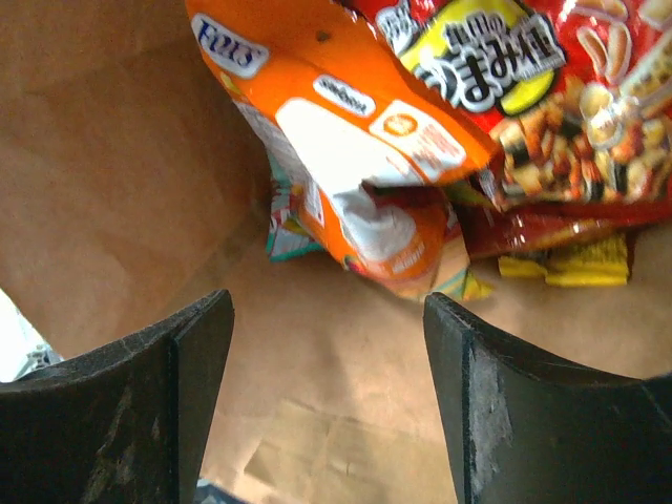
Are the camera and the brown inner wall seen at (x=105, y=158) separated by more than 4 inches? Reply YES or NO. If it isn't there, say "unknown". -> YES
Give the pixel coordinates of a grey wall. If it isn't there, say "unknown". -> unknown
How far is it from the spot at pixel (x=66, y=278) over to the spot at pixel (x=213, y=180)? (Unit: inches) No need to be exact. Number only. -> 4
